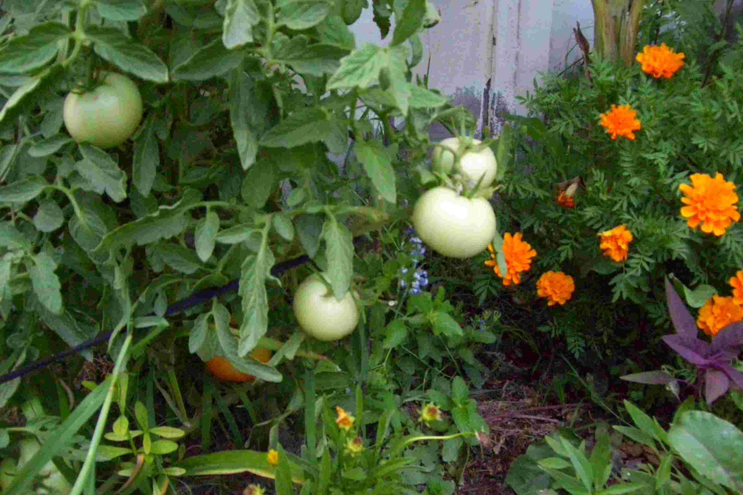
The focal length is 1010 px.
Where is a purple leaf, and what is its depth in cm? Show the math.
Position in the image: (680, 314)
Edges: (666, 277), (691, 337)
Apparent size = √((691 − 666)² + (337 − 277)²) = 65 px
True size ≈ 6.5 cm
Depth = focal length × true size / apparent size = 1010 × 6.5 / 65 = 101.0 cm
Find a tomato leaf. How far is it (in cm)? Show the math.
Position in the image: (145, 157)
Edges: (142, 194), (150, 112)
Apparent size = √((150 − 142)² + (194 − 112)²) = 82 px
True size ≈ 6.4 cm
Depth = focal length × true size / apparent size = 1010 × 6.4 / 82 = 78.8 cm
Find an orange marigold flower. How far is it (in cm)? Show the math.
Position in the image: (513, 258)
Edges: (503, 284), (521, 233)
Apparent size = √((521 − 503)² + (284 − 233)²) = 54 px
True size ≈ 6.2 cm
Depth = focal length × true size / apparent size = 1010 × 6.2 / 54 = 116.0 cm
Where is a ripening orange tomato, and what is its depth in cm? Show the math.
Position in the image: (232, 371)
Edges: (209, 372), (270, 358)
Apparent size = √((270 − 209)² + (372 − 358)²) = 63 px
True size ≈ 5.8 cm
Depth = focal length × true size / apparent size = 1010 × 5.8 / 63 = 93.0 cm
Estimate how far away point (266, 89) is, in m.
0.765
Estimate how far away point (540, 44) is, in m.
1.434
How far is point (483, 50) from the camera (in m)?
1.440
